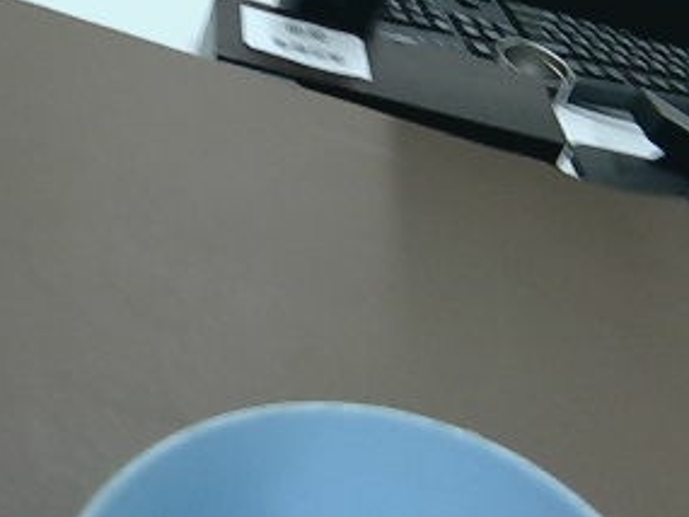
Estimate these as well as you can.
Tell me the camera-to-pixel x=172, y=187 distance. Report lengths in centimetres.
46.9
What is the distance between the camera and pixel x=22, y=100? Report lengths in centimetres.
47.6
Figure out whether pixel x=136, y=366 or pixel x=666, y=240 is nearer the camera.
pixel x=136, y=366
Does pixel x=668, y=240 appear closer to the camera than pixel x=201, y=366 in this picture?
nope
